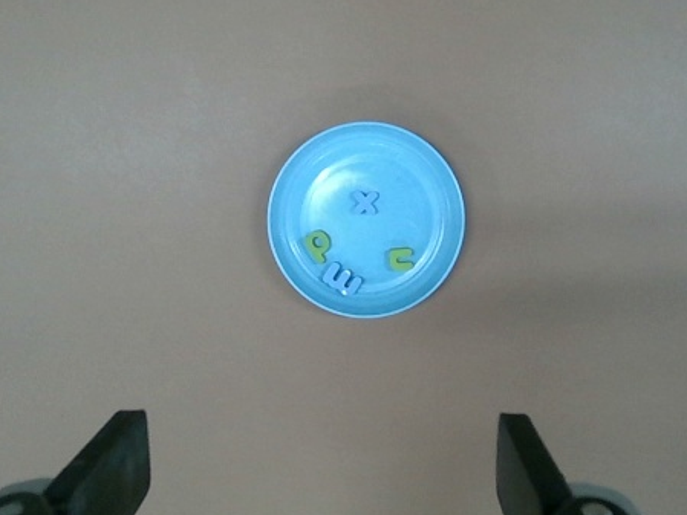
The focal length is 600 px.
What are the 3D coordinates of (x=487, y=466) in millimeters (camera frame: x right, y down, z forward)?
(159, 230, 660)

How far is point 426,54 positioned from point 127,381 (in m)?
0.471

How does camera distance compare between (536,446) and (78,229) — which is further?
(78,229)

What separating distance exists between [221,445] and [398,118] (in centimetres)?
40.1

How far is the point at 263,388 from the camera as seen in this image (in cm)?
65.1

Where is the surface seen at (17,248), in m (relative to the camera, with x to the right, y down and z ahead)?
(-0.345, -0.010, 0.634)

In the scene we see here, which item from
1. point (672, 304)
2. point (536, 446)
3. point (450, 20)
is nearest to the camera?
point (536, 446)

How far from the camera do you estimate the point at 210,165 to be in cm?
61.8

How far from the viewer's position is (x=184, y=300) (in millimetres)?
639

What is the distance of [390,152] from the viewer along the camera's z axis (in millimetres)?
606

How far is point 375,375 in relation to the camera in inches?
25.48

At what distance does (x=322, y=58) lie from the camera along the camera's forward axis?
60.1 cm

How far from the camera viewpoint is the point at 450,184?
593 millimetres

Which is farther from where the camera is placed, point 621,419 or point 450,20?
point 621,419

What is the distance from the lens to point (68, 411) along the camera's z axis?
0.659 m

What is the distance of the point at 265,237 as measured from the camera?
62.8cm

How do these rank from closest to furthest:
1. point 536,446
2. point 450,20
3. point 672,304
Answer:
point 536,446, point 450,20, point 672,304

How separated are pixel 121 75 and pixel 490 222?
41.3 centimetres

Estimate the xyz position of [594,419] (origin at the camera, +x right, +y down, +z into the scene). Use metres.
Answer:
(0.275, 0.178, 0.651)

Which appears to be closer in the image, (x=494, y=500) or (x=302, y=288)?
(x=302, y=288)

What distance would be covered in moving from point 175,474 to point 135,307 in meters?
0.190

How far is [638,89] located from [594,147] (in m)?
0.076

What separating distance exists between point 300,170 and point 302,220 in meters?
0.053
